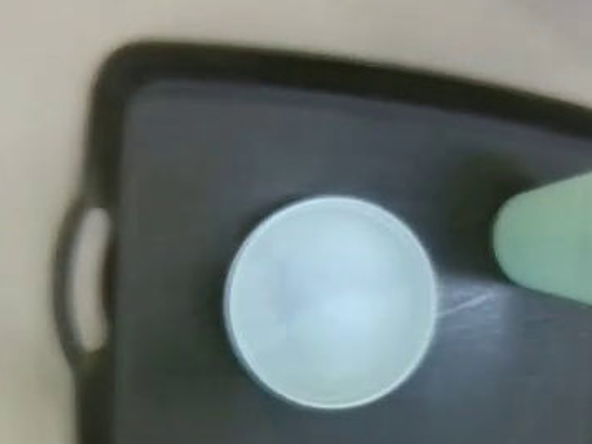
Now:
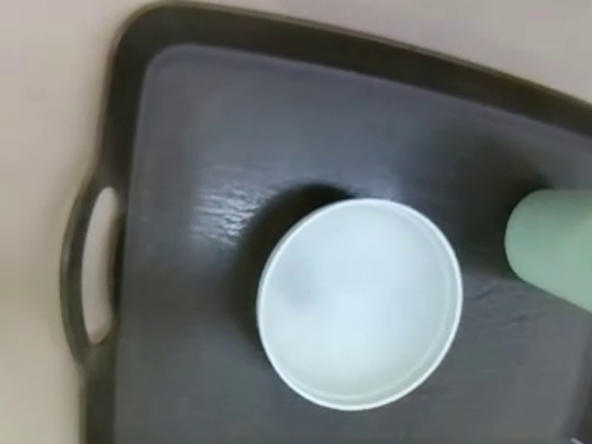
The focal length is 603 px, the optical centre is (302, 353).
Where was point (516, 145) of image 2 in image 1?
[498, 151]
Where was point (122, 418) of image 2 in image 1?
[120, 426]
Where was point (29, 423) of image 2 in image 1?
[34, 429]
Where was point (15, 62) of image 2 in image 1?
[16, 102]
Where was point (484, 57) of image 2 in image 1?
[456, 69]
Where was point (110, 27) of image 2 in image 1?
[90, 70]
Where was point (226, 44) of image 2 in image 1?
[200, 75]
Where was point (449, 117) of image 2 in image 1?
[423, 128]
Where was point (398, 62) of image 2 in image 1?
[364, 79]
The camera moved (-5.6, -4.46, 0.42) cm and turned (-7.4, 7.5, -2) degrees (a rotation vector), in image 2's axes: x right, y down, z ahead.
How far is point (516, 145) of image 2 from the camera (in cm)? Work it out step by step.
In image 1: (498, 151)
Lens distortion: too large to triangulate
Estimated depth ≈ 38.6 cm
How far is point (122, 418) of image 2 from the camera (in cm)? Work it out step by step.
In image 1: (120, 426)
Lens distortion: too large to triangulate
Estimated depth ≈ 35.2 cm
